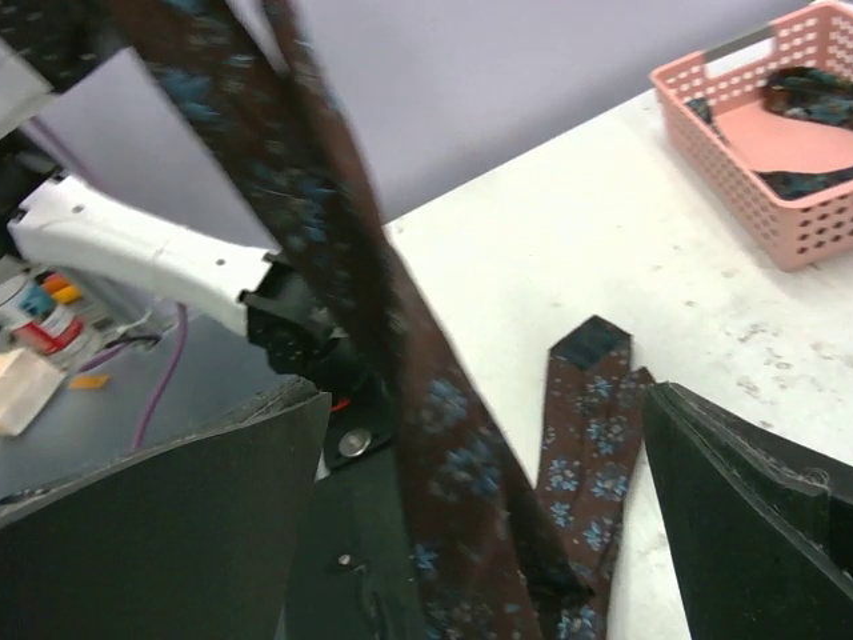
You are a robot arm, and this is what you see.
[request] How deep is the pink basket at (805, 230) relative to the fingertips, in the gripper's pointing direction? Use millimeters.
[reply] Roughly 274 mm.
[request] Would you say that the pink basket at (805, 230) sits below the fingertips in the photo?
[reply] No.
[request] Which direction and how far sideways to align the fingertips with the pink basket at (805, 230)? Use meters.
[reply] Something like 0.258 m to the right.
